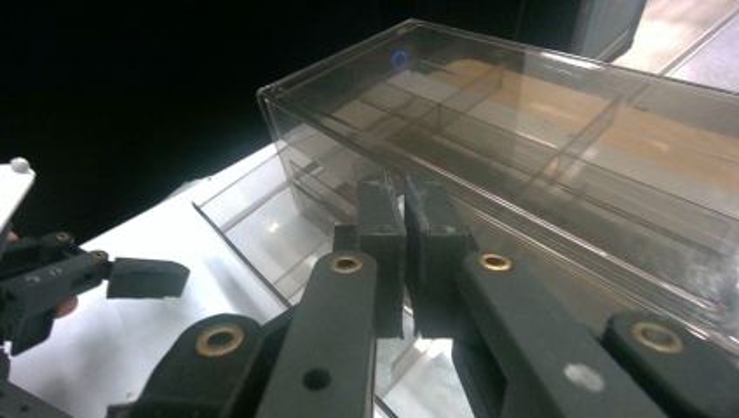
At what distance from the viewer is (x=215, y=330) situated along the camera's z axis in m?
0.061

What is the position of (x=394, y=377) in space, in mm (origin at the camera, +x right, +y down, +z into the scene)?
(14, 89, 202)

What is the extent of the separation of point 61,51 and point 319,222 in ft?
1.410

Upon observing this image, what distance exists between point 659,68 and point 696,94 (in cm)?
201.0

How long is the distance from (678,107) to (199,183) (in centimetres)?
34.3

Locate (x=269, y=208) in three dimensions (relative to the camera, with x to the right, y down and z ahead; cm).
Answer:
(-7.2, -0.1, 27.8)

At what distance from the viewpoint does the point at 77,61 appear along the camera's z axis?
0.469 m

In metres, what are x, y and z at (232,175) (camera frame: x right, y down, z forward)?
(-0.125, -0.032, 0.350)

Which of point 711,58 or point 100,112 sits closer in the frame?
point 100,112

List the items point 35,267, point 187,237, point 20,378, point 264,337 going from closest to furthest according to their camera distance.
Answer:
point 264,337 < point 35,267 < point 20,378 < point 187,237

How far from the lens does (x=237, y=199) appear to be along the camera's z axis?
263mm

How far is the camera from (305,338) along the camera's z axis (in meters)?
0.056

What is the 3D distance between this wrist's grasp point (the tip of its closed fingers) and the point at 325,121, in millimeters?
104

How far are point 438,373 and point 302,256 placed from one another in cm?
11.9

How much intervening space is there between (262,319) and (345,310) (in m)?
0.191

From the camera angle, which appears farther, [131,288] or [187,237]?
[187,237]

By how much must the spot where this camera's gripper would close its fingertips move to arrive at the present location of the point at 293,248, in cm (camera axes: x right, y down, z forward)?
(-6.2, 1.9, 16.0)

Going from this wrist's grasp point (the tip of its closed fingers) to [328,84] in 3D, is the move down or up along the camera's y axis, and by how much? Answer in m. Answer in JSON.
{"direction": "up", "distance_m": 0.087}

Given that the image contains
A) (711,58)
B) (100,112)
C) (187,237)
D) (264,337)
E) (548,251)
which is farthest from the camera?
(711,58)

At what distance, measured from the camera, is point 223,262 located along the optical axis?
27.4cm

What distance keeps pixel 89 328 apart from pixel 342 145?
213mm

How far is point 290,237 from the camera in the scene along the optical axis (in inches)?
11.01

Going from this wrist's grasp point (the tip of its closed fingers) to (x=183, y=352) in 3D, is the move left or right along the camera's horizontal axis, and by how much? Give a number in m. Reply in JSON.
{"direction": "left", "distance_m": 0.037}

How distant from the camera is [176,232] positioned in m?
0.302

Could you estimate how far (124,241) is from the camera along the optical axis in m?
0.301

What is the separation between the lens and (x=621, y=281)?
0.112 metres
